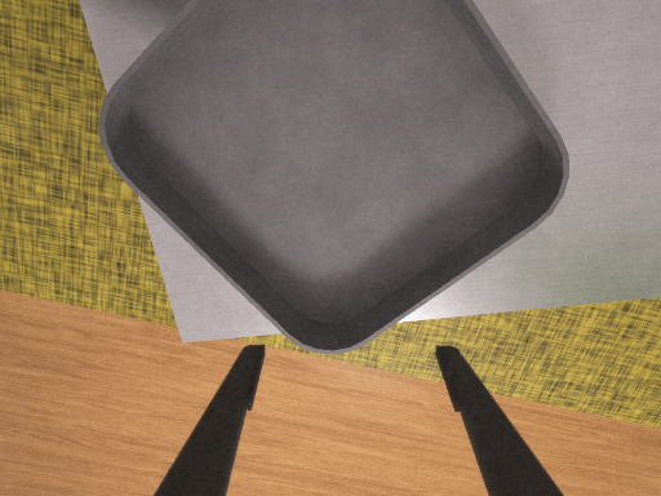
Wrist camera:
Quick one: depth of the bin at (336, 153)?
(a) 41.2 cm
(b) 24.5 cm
a
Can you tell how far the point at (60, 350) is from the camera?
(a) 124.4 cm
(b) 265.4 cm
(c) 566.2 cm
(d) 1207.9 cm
a
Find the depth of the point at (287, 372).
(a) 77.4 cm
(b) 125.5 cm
b
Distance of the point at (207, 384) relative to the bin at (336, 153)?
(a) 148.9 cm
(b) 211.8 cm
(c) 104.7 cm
c
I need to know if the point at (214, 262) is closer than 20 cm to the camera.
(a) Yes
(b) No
b
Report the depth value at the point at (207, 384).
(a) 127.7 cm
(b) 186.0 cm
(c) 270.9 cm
a
